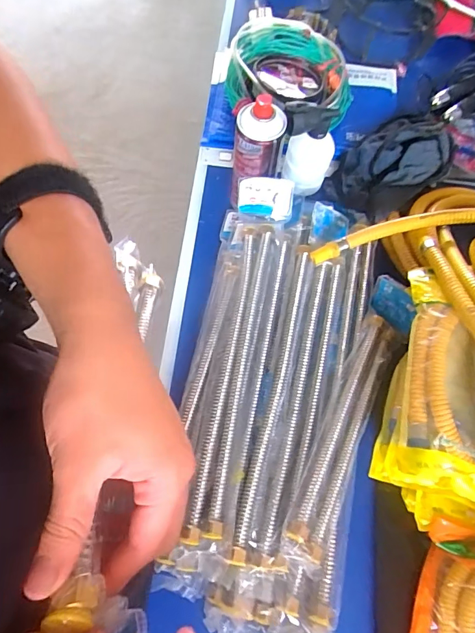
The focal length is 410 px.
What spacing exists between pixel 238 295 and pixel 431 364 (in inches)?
9.71

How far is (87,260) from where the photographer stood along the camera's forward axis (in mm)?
220

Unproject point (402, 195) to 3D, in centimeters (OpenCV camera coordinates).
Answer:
(25.3, -18.5, 63.5)

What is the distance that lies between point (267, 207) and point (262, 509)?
1.272 feet

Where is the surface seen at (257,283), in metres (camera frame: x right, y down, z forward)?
(0.027, -0.045, 0.563)

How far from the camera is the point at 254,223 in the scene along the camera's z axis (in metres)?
0.598

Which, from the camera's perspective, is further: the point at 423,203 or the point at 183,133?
the point at 183,133

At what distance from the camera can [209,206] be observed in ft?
2.195

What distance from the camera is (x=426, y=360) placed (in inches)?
17.72

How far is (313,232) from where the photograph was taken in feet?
1.911

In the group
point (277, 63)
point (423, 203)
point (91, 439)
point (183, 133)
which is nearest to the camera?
point (91, 439)

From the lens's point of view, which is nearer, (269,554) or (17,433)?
(17,433)

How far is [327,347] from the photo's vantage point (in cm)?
55.1

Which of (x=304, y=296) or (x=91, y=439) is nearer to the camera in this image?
(x=91, y=439)

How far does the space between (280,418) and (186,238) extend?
321 millimetres

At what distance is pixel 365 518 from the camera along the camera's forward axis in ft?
1.743

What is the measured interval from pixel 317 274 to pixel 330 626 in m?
0.403

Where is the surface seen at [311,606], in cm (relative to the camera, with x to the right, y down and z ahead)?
(7.8, 30.3, 43.3)

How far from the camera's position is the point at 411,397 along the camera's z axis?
0.442 metres

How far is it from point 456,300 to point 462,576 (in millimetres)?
300

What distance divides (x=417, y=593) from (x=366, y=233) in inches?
17.03

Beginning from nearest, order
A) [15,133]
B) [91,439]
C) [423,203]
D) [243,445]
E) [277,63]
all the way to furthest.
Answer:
[91,439], [15,133], [243,445], [423,203], [277,63]

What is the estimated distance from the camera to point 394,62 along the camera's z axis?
31.05 inches
